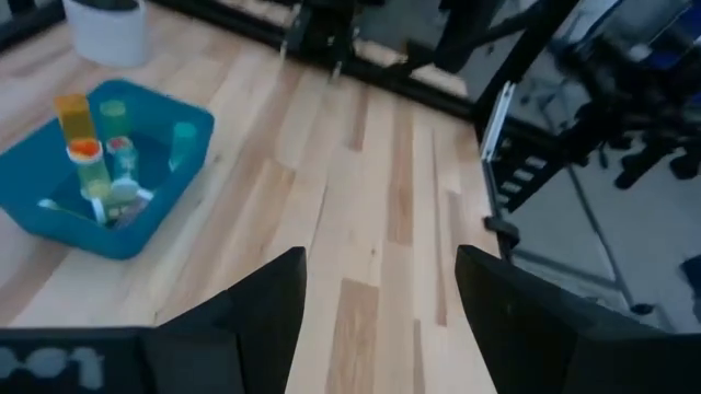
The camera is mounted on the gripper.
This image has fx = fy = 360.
- On which side, left or right, of the fingers is the smooth teal basket at [37, 169]?
- Left.
- Would the gripper still be short of the smooth teal basket at [37, 169] after advancing 18 inches in the direction it points? Reply YES or NO.
- NO
